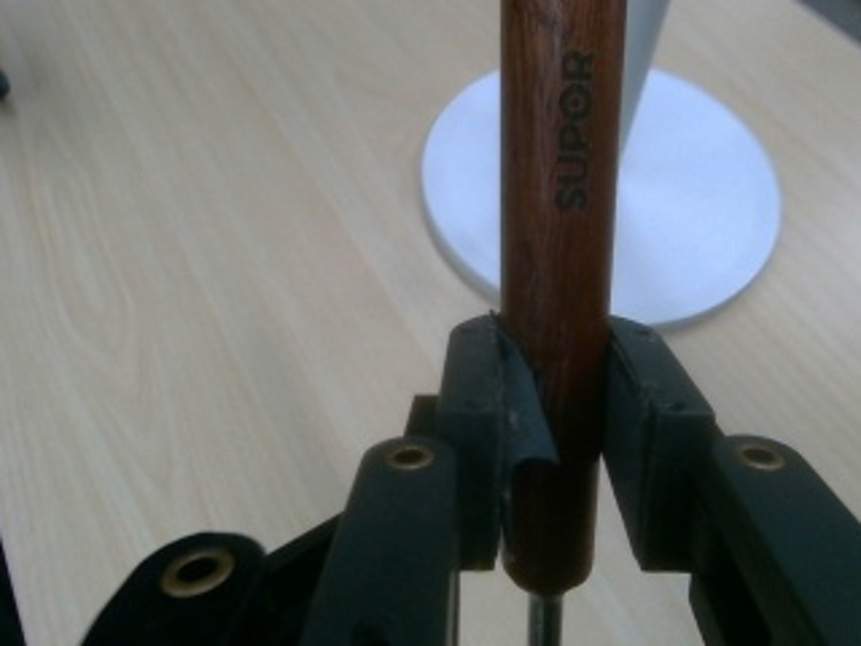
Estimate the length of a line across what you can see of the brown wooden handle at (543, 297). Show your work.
Physical span ~ 1.7 cm
Endpoints: (501, 297), (609, 297)
Span in the image = 609 - 501 = 108 px
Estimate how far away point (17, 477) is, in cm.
25.0
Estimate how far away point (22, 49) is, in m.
0.384
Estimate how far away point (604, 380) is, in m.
0.094
